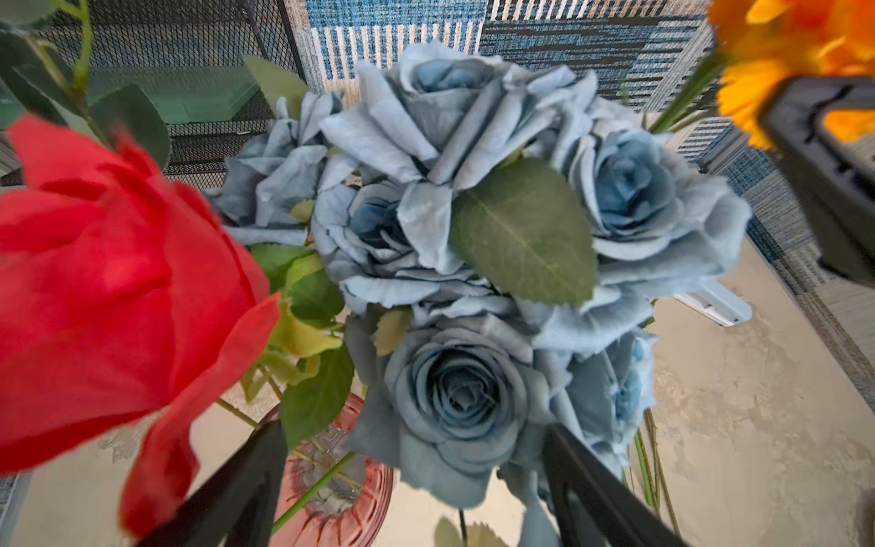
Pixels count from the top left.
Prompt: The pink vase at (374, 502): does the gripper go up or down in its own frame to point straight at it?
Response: Down.

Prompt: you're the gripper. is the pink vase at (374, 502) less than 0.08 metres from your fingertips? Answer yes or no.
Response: No.

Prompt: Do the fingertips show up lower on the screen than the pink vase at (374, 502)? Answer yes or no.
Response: No.

